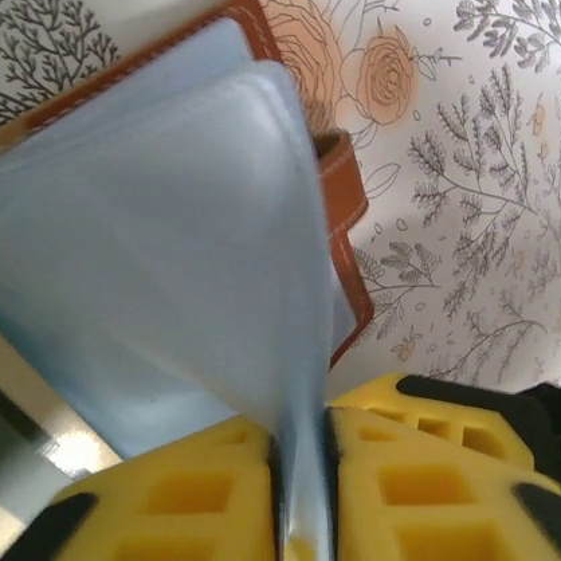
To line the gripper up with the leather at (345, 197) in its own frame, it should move 0.01 m to the right and 0.02 m up.
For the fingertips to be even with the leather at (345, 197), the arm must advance 0.06 m.
